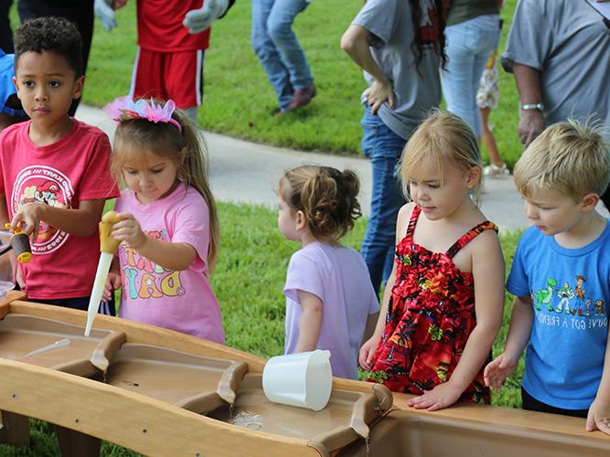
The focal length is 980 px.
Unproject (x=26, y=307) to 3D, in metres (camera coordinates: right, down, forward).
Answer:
(-0.85, 0.24, 2.99)

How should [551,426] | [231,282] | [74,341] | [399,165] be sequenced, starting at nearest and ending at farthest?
1. [551,426]
2. [74,341]
3. [399,165]
4. [231,282]

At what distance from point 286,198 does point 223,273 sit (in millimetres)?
2124

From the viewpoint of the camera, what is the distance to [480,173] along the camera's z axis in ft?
9.07

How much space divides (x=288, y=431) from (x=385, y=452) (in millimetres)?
253

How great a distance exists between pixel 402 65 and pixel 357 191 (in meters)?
1.17

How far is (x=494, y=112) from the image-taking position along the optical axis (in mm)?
8487

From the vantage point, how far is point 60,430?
296cm

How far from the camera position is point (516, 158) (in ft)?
23.2

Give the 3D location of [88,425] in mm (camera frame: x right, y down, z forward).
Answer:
(-530, 482, 2395)

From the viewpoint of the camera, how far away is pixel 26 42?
3.17 meters

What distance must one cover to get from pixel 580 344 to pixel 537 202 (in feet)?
1.32

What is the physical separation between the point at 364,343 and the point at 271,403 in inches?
26.7

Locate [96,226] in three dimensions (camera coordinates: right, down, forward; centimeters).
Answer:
(-69, -1, 323)

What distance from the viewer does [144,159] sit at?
299cm

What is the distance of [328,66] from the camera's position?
979cm

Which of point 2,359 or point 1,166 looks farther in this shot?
point 1,166

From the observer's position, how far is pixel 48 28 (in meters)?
3.17

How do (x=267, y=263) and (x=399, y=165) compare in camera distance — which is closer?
(x=399, y=165)

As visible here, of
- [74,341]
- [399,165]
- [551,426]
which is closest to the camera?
[551,426]

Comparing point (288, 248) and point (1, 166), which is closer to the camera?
point (1, 166)

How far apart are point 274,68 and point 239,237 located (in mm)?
2954

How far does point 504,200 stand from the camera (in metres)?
6.31
